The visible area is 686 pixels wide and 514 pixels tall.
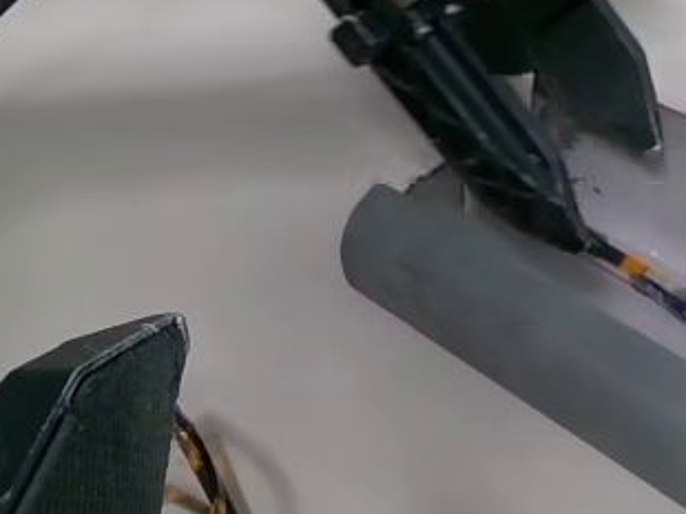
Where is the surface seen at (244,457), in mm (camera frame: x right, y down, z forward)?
(-26, 53, 234)

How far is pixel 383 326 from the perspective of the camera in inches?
10.71

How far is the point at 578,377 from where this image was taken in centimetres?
22.0

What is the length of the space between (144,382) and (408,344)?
181mm

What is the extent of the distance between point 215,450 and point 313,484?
2.9 cm

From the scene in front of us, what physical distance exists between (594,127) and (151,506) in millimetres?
217

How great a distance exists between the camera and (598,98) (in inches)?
10.50

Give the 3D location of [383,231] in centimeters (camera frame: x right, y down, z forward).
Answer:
(1.1, -0.7, 24.3)

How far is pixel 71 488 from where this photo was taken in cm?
7.1

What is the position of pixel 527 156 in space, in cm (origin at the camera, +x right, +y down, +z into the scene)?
(5.3, -2.9, 25.1)

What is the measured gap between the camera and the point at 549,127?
0.937 ft

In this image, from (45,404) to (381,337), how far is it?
0.20 metres

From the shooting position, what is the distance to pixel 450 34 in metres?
0.24

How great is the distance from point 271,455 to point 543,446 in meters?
0.07

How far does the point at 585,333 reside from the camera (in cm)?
21.7

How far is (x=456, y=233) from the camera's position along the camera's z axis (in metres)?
0.24

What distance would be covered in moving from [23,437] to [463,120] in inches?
7.61

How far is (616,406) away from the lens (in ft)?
0.71
